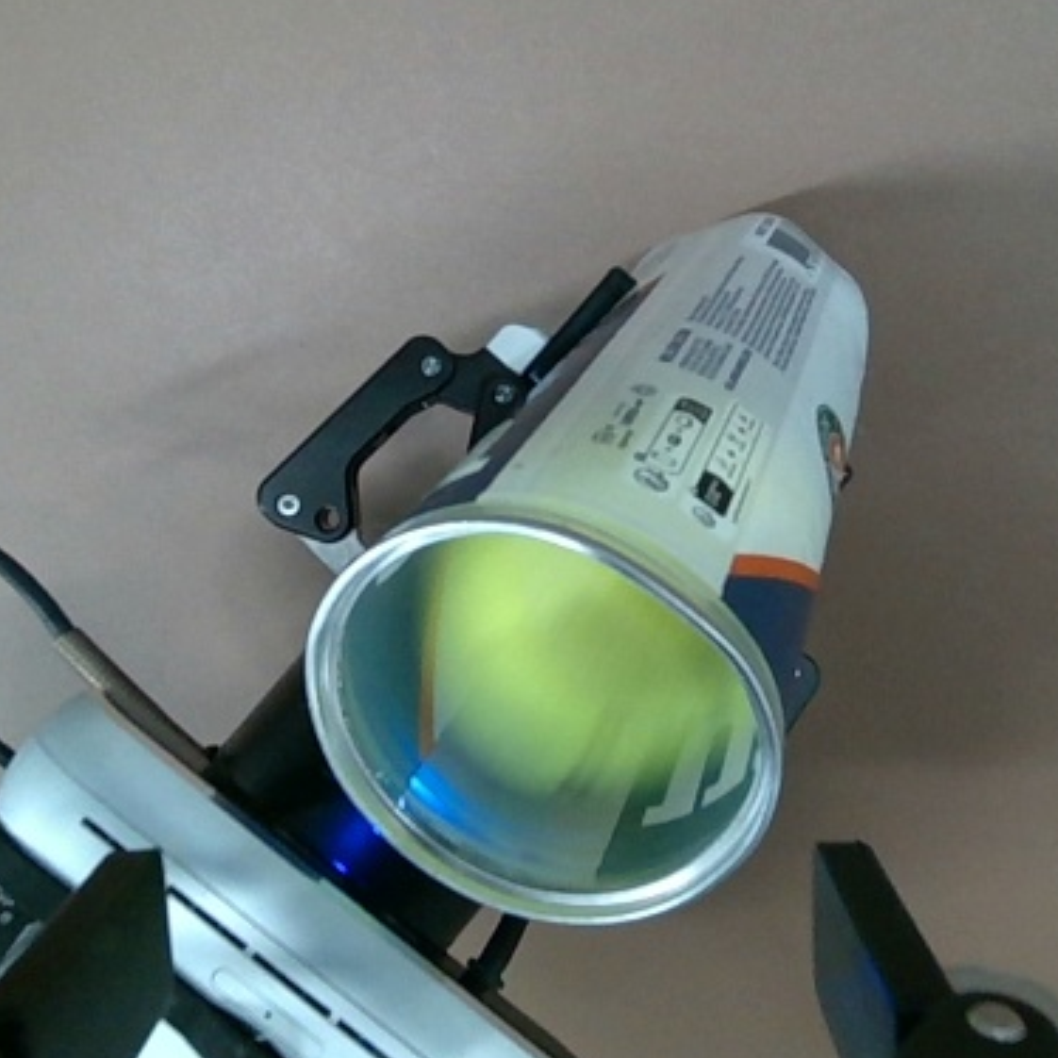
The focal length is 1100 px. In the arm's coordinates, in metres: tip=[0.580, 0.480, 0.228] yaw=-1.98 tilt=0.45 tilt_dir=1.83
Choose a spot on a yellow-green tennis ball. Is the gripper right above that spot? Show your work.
Yellow-green tennis ball: pixel (567, 686)
Where the gripper would land: (579, 717)
Error right in the image ~ -0.003 m
Error up in the image ~ 0.004 m
Image right, in the arm's axes = (cos(yaw), sin(yaw)) = (cos(-1.98), sin(-1.98)) = (-0.398, -0.917)
Image up, in the arm's axes = (-sin(yaw), cos(yaw)) = (0.917, -0.398)
Move = error right * image right + error up * image up = -0.003 * (-0.398, -0.917) + 0.004 * (0.917, -0.398) = (0.005, 0.001) m
Goal = tip + move = (0.580, 0.480) + (0.005, 0.001) = (0.585, 0.481) m
Distance to move = sqrt(0.005**2 + 0.001**2) = 0.005 m
Lined up (within 0.02 m)? 0.005 < 0.02, so yes
